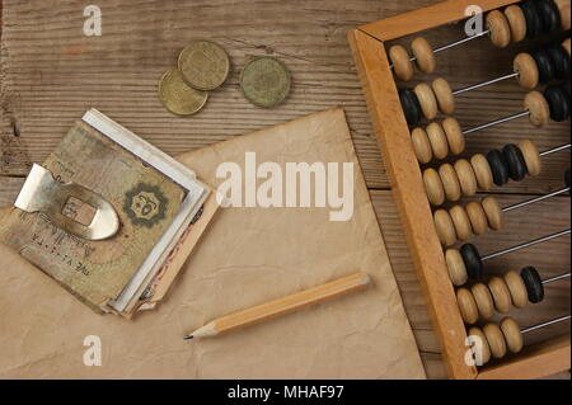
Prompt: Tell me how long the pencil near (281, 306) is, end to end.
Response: 94 mm

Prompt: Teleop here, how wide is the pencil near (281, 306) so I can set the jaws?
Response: 8 mm

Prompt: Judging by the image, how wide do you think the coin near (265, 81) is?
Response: 25 mm

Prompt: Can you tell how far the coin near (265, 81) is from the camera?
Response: 506 mm

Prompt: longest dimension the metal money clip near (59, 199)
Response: 51 mm

